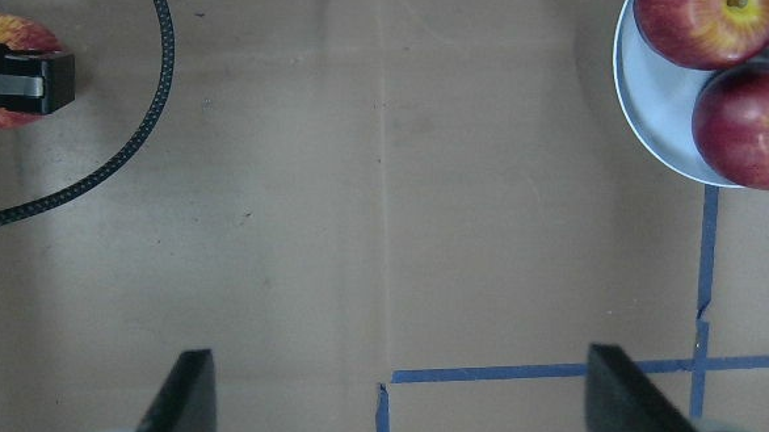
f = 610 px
Operator: Gripper needs to face the apple seen at <700, 7>. What's the shift across and up/down? Report lengths in cm. Round it. Just the number. Use signs: + is right and up.
Robot: [18, 12]
Operator: If the hand keeps moving straight where it points, how far until the fingertips are level with the apple seen at <700, 7>? Report lengths in cm. Round it. Just the number.
Robot: 19
